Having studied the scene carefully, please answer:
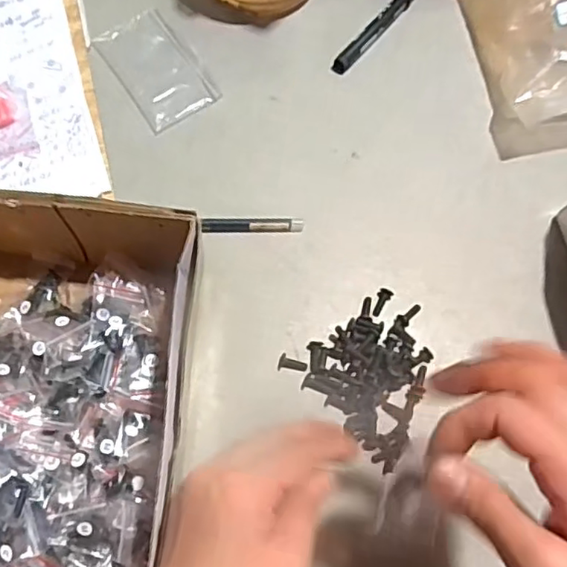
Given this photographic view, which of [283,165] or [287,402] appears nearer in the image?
[287,402]

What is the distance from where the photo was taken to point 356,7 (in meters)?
0.60

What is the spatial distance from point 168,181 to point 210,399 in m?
0.20

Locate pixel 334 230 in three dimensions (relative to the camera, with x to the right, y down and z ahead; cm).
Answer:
(4.2, -4.5, 51.1)

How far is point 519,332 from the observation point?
0.49 metres

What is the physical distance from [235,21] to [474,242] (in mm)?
312

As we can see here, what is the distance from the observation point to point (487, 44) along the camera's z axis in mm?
582

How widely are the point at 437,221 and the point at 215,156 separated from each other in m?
0.20

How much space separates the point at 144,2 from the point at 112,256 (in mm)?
291

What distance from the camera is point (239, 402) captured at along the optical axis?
1.498 ft

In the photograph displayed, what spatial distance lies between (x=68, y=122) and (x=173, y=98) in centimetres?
9.9

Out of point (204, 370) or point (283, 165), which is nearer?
point (204, 370)

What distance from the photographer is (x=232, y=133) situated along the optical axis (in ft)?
1.76

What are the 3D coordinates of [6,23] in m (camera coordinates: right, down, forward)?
(-0.269, -0.253, 0.554)

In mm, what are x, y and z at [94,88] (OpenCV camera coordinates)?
(-176, -182, 539)

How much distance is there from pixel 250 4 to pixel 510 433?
477mm

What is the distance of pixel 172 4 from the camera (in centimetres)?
58.9

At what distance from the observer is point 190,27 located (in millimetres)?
580

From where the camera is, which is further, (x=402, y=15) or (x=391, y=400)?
(x=402, y=15)

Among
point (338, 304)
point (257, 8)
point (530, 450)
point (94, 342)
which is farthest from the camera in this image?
point (257, 8)

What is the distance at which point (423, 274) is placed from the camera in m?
0.50

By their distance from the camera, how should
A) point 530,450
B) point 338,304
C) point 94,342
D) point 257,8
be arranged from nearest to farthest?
point 530,450
point 94,342
point 338,304
point 257,8

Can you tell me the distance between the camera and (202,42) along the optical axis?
57.3 centimetres
